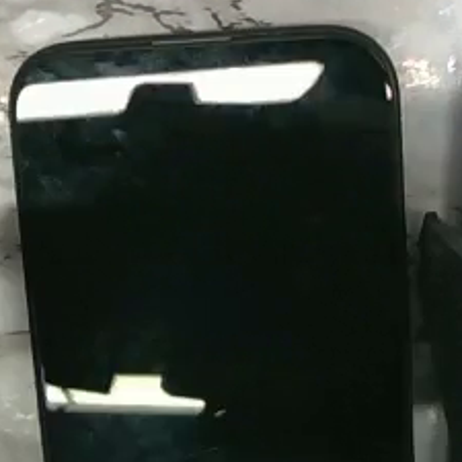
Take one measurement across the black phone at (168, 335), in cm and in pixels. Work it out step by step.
Actual size: about 7.1 cm
Edges: (32, 343), (410, 322)
Apparent size = sqrt((410 - 32)^2 + (343 - 322)^2) = 379 px
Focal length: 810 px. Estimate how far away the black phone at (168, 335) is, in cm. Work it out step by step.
Distance = focal length * actual size / apparent size = 810 * 7.1 / 379 = 15.2 cm
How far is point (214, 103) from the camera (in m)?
0.144
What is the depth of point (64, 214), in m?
0.150
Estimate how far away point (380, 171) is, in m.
0.143
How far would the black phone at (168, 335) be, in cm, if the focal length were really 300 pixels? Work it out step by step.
Distance = focal length * actual size / apparent size = 300 * 7.1 / 379 = 5.6 cm
